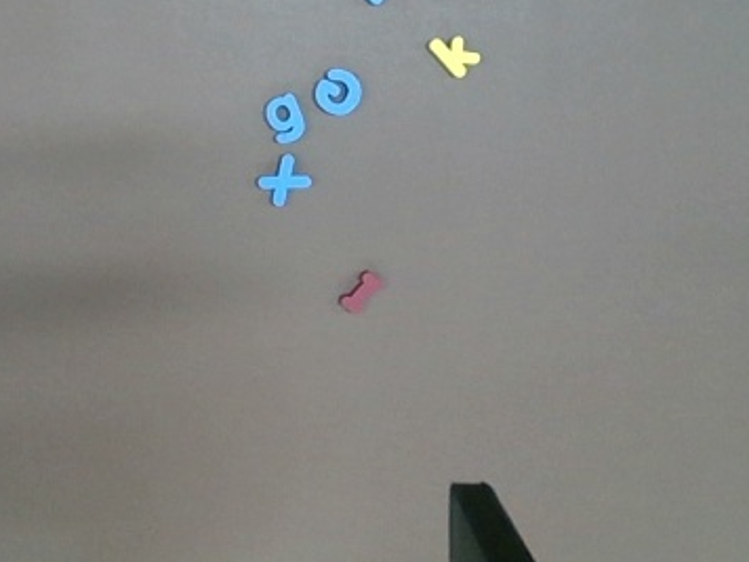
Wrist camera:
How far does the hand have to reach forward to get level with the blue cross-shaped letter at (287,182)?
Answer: 42.5 centimeters
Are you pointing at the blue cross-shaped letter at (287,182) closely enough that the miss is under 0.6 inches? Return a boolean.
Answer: False
